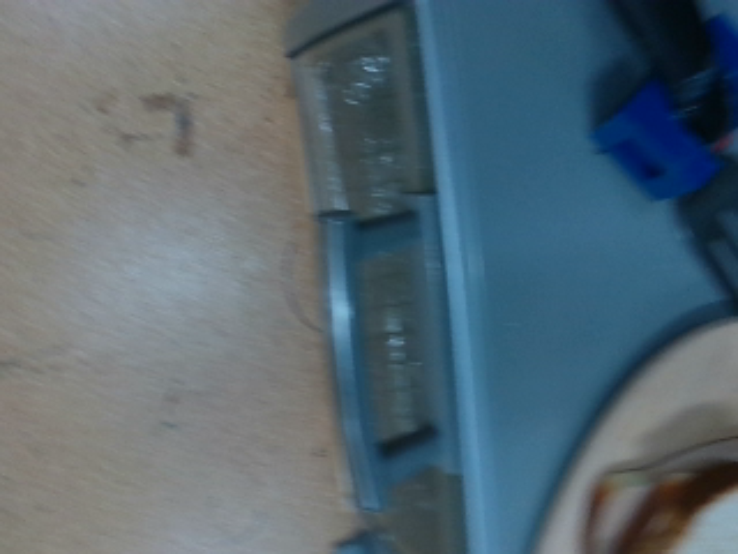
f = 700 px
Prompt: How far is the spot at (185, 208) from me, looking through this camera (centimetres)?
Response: 50.6

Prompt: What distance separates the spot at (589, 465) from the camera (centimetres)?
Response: 31.1

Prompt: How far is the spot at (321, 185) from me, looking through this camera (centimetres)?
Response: 44.0

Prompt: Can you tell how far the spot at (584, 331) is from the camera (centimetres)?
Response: 31.4

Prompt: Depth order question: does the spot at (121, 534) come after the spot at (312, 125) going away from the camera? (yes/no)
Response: Yes

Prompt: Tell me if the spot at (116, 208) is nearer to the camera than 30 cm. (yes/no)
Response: No

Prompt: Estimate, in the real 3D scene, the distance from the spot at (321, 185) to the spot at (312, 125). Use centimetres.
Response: 3.7

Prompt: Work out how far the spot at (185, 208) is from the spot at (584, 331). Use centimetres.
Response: 30.8

